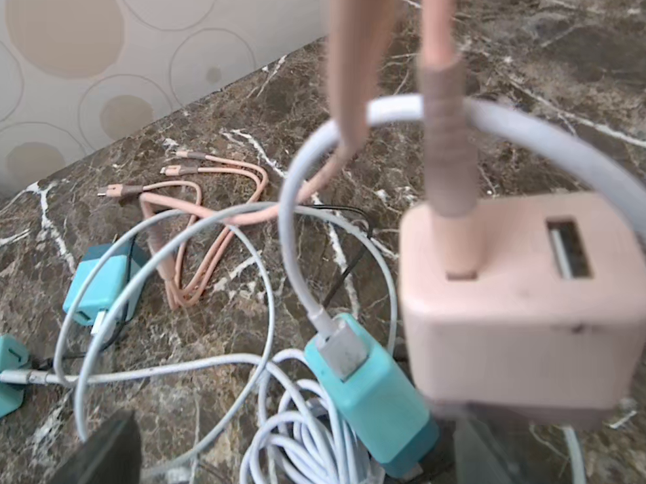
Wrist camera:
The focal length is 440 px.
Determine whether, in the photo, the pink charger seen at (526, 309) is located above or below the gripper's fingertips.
above
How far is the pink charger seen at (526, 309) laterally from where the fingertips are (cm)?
3.8 right
